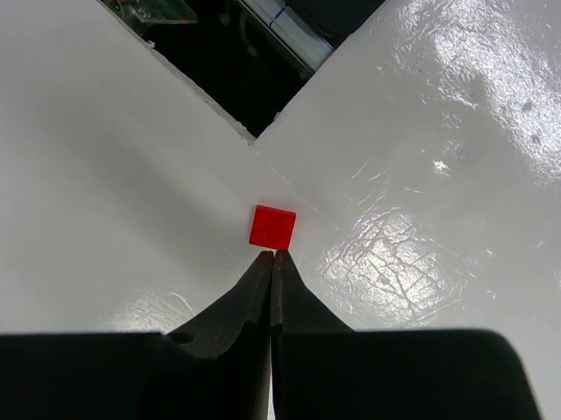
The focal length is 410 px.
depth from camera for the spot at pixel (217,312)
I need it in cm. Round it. 9
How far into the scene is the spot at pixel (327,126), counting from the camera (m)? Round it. 0.15
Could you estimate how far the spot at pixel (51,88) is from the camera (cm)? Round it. 15
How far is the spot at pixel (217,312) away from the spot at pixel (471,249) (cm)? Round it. 12
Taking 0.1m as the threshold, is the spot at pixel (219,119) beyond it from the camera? Yep.
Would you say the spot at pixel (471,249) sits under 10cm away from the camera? Nope.
